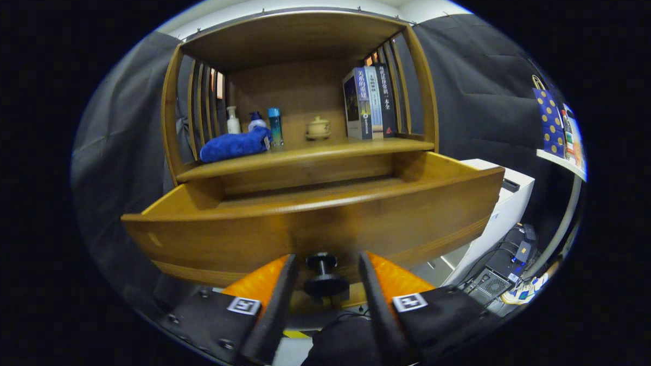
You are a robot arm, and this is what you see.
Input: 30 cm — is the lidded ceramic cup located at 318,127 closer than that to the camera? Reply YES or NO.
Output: NO
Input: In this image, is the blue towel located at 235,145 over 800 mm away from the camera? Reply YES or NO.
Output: NO
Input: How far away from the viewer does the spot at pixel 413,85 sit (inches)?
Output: It's roughly 30.8 in from the lens.
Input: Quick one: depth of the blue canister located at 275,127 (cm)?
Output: Depth: 56.7 cm.
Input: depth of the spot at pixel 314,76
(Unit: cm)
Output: Looks like 56.4 cm.
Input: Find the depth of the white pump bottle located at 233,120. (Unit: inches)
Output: Approximately 21.1 in.
